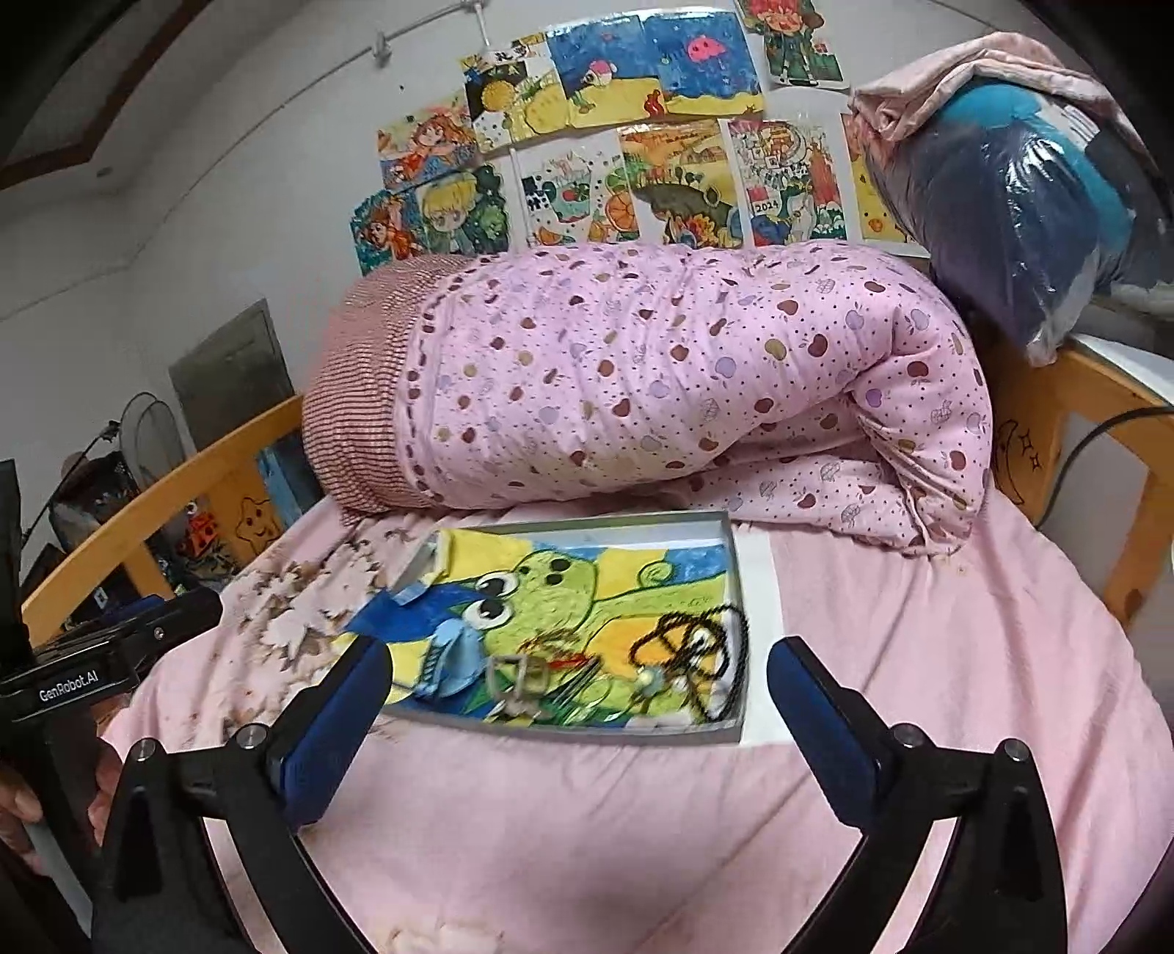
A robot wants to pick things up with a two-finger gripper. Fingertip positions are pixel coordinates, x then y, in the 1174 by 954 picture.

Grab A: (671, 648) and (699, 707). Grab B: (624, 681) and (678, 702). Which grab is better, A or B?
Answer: B

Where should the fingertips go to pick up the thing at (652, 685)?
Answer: [[624, 693], [680, 682]]

